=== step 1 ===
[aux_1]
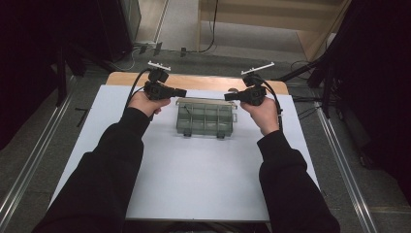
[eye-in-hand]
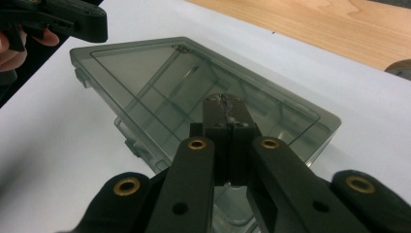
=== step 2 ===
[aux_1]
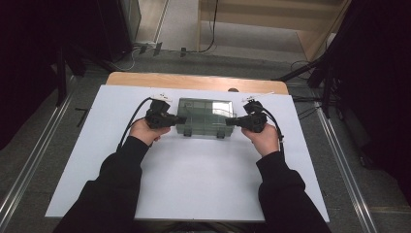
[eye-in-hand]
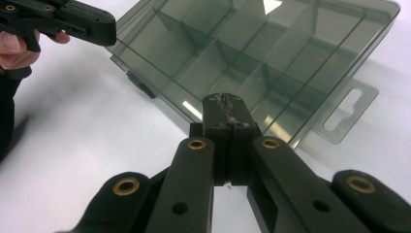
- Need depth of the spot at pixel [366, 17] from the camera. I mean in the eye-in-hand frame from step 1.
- Estimated at 259 millimetres.
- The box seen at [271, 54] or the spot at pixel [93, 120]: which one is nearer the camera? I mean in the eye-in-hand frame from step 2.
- The box seen at [271, 54] is closest.
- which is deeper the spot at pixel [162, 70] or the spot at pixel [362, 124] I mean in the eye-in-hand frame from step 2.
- The spot at pixel [162, 70] is the more distant one.
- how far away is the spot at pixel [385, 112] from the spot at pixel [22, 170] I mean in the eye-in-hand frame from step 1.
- The distance is about 505 millimetres.
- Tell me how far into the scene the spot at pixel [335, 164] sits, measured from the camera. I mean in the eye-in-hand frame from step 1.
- 193 millimetres or so.
